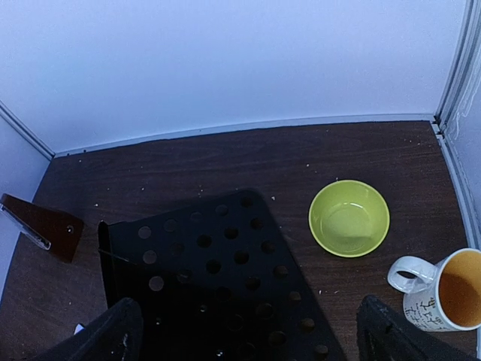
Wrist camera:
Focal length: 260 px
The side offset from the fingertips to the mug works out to 7.5 in to the right.
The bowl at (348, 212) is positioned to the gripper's right.
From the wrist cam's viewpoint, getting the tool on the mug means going down.
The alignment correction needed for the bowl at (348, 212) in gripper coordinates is 6.1 in to the right and 4.1 in down.
